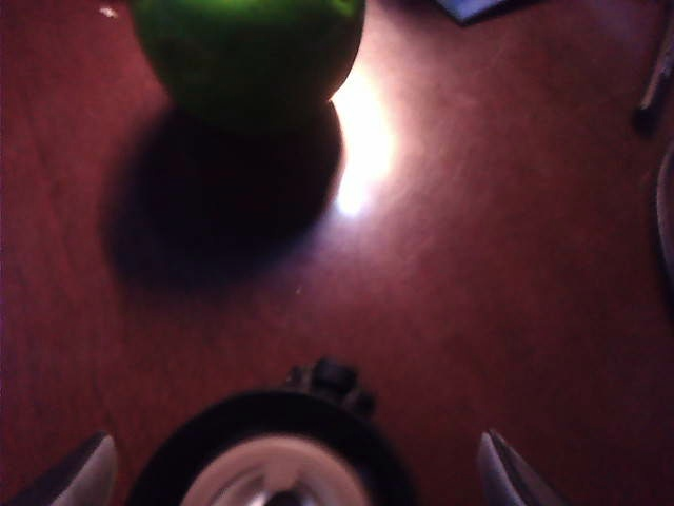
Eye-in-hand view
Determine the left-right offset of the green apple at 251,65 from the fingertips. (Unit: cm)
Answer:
From here, 2 centimeters to the left.
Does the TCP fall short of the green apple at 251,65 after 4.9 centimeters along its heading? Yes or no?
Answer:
yes
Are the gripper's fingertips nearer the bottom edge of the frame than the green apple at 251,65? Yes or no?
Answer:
Yes.
